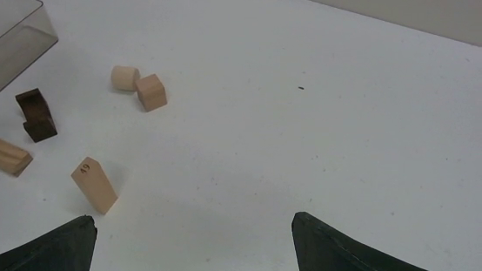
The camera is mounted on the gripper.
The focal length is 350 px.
I'm curious, is the small tan cylinder narrower than 6 centimeters?
A) No
B) Yes
-> B) Yes
Suppose the fingers open to 1.6 centimeters. Is the tan cube at (150,89) narrow enough to slip between them?
A) Yes
B) No
-> B) No
Identify the direction, left or right, in which the tan cube at (150,89) must move to be horizontally centred in the picture.
A) right
B) left
-> A) right
What is the camera-frame offset (left/right, up/down, forward/back) of the small tan cylinder at (123,76) relative to the tan cube at (150,89)?
A) 3.8 centimeters right; 2.2 centimeters down; 2.0 centimeters forward
B) 3.8 centimeters left; 2.2 centimeters down; 2.0 centimeters forward
C) 3.8 centimeters right; 2.2 centimeters up; 2.0 centimeters forward
D) 3.8 centimeters left; 2.2 centimeters up; 2.0 centimeters forward
-> D) 3.8 centimeters left; 2.2 centimeters up; 2.0 centimeters forward
